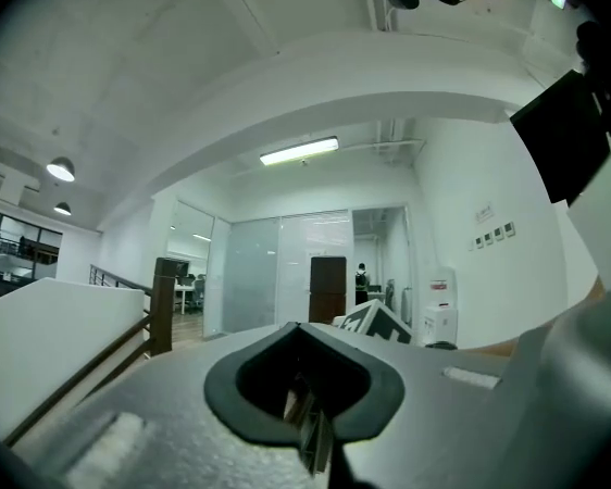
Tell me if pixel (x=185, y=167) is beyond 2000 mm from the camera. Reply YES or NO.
NO.

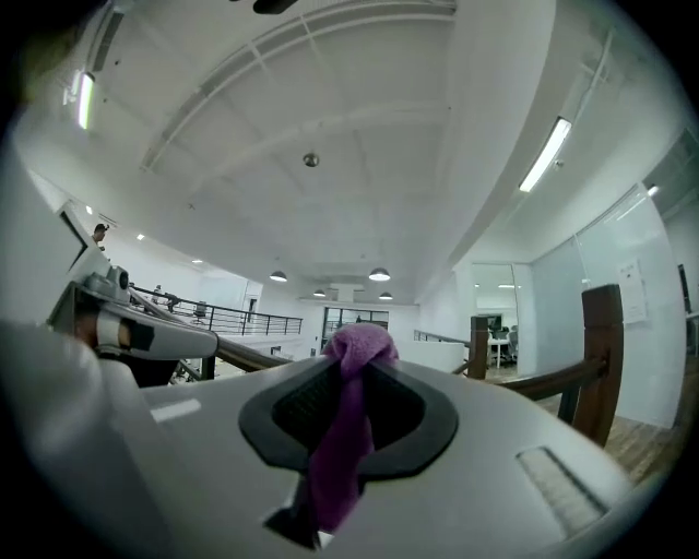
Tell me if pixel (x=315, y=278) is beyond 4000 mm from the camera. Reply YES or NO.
YES.

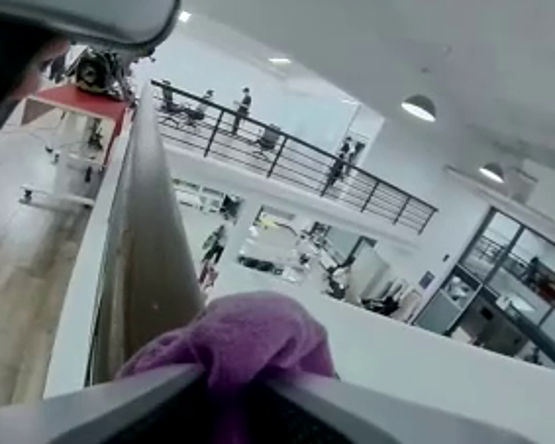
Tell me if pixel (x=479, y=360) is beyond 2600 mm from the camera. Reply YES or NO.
NO.

